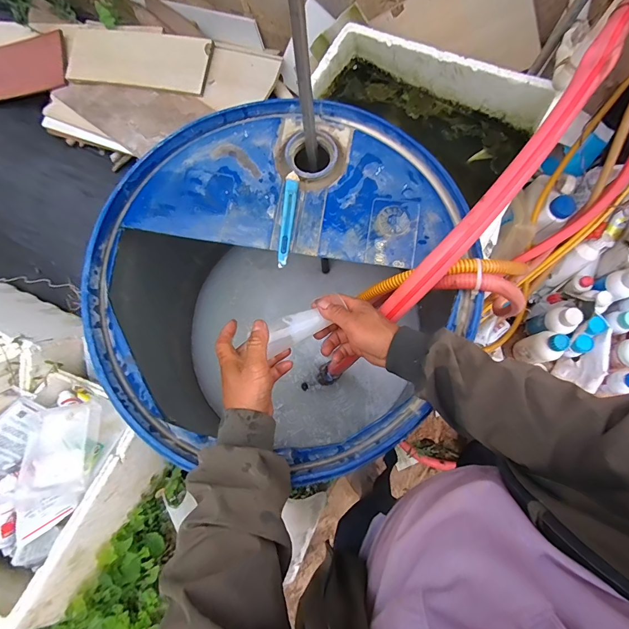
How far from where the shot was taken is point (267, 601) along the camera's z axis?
318 millimetres

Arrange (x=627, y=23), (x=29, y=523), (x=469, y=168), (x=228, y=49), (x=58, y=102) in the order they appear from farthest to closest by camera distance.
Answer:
(x=58, y=102)
(x=228, y=49)
(x=29, y=523)
(x=469, y=168)
(x=627, y=23)

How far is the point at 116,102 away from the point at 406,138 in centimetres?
129.5

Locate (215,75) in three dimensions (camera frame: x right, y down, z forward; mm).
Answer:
(-348, -854, 1315)

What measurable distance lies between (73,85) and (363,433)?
1.724 metres

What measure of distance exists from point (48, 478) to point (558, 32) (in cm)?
178.0

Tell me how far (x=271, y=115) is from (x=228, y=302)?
436mm

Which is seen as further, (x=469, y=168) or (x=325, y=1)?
(x=325, y=1)

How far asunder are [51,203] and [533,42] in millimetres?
1822

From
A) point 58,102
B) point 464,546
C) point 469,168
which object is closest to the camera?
point 464,546

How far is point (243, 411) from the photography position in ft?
1.257

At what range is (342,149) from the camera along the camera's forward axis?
0.590 metres

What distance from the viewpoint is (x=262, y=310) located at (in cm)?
90.8

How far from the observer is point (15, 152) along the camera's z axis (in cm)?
157.1

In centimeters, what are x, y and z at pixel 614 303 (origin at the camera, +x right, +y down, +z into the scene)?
(94.6, -3.6, 105.9)

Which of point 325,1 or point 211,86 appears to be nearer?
point 325,1

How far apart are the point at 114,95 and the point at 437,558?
1714 millimetres

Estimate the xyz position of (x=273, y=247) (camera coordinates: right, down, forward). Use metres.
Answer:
(-0.060, -0.103, 0.559)

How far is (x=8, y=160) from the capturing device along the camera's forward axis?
1.575 meters

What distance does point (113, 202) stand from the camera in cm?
55.7

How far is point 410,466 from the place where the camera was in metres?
1.199

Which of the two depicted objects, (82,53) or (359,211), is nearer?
(359,211)

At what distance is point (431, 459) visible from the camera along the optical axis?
3.745 feet
